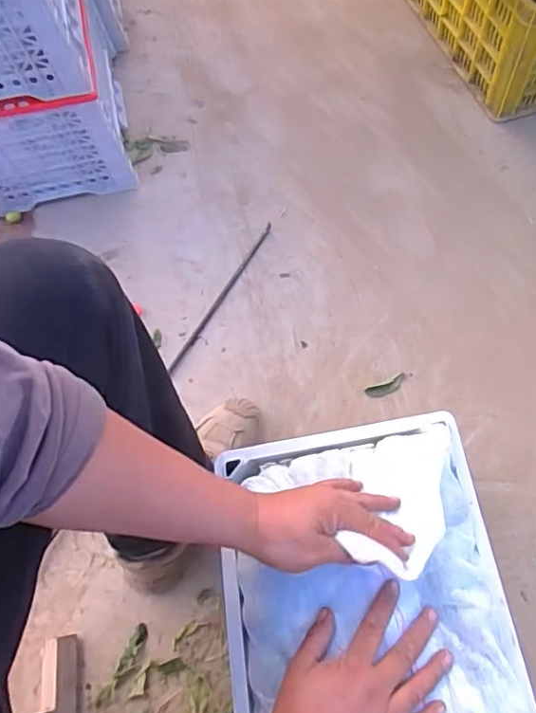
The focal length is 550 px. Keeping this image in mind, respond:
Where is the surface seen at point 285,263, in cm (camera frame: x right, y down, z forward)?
(3.6, -17.2, 98.6)

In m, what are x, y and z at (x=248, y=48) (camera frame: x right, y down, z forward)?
(-0.042, -0.692, 1.184)

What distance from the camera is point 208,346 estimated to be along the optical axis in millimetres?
952

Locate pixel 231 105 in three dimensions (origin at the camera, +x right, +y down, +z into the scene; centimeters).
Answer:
(-7.3, -53.7, 114.2)

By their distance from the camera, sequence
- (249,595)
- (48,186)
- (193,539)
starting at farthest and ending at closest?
(48,186), (249,595), (193,539)

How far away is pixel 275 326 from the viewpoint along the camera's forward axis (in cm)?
93.1

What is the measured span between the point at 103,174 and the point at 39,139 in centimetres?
12.5

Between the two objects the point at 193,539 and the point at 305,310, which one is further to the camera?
the point at 305,310

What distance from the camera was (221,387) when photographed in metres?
0.926

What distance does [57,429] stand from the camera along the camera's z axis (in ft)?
1.270

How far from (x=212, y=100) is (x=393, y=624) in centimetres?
103.9

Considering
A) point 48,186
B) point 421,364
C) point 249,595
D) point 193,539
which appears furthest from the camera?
point 48,186

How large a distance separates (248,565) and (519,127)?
99.8 centimetres

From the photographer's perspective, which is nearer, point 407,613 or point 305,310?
point 407,613

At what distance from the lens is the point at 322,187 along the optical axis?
1033 mm

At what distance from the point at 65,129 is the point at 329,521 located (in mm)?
783

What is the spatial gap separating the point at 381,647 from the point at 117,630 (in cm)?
42.3

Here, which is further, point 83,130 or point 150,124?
point 150,124

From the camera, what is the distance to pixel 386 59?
111.3 cm

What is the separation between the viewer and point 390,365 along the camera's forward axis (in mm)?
906

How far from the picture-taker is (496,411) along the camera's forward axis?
0.831m

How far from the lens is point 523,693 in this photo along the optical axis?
1.647 ft

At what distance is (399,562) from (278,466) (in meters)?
0.184
